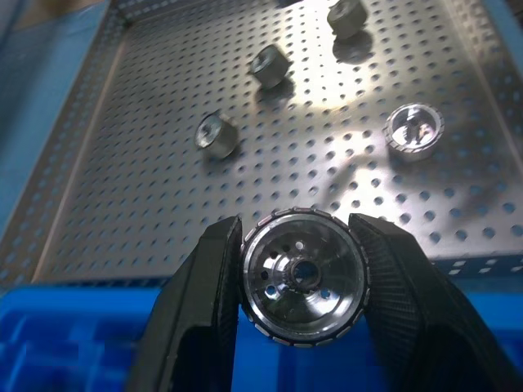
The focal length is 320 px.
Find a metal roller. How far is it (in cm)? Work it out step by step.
Position in the image: (304, 278)
Edge pixels: (304, 208), (304, 346)
Size in pixels = 346 - 208 = 138 px
Real size ≈ 3.7 cm
Depth = focal length · real size / size in pixels = 320 · 3.7 / 138 = 8.6 cm
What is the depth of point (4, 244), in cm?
29.8
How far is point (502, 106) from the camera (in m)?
0.225
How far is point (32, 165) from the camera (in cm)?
39.7
